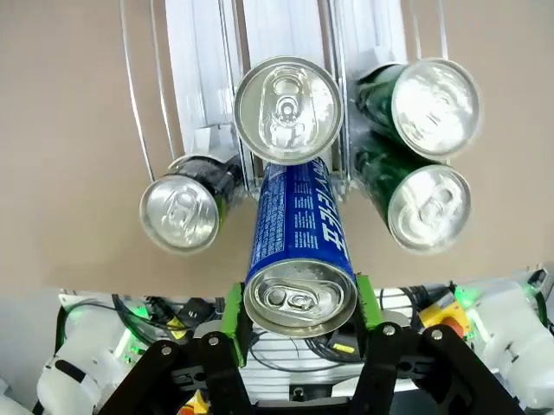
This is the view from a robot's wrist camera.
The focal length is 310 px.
<question>Depth of the surface at (356, 123) from the viewer (centimetres)?</question>
<answer>26.5 centimeters</answer>
<question>Tell me how far into the scene the blue can near (299, 260) sits, measured from the camera. [centimetres]</question>
<answer>12.1 centimeters</answer>
<question>What depth would a depth sensor at the camera report for the surface at (48, 115) (centimetres)?</question>
<answer>28.6 centimeters</answer>
<question>Camera distance of the surface at (433, 118) (centimetres)?</question>
<answer>13.5 centimeters</answer>
<question>Which one is closer to the lens, the surface at (16, 92) or the surface at (116, 316), in this image?</question>
<answer>the surface at (16, 92)</answer>
<question>How far off is the blue can near (299, 260) from the surface at (48, 115) (centimetres)?</question>
<answer>34.7 centimeters</answer>
